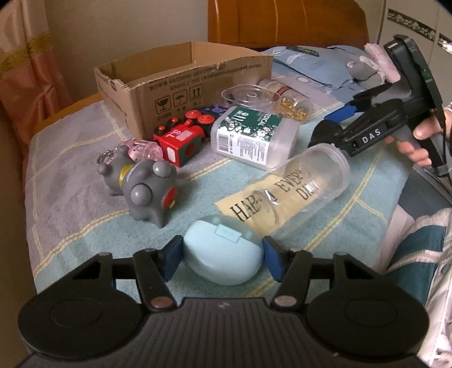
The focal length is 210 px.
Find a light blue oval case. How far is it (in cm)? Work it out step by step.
Location: (223, 249)
Edges: (188, 229), (258, 270)
Size in pixels = √((258 − 188)² + (270 − 229)²) = 81 px
True size ≈ 5.3 cm
Depth = focal length × true size ÷ size in pixels = 210 × 5.3 ÷ 81 = 13.7 cm
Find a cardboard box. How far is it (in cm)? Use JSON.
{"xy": [149, 87], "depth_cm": 19.7}
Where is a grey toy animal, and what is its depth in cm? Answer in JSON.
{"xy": [146, 184], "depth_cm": 15.8}
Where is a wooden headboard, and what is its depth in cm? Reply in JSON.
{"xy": [262, 23], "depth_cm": 78.0}
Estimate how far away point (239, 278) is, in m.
0.125
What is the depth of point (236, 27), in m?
0.736
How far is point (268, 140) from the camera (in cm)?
18.8
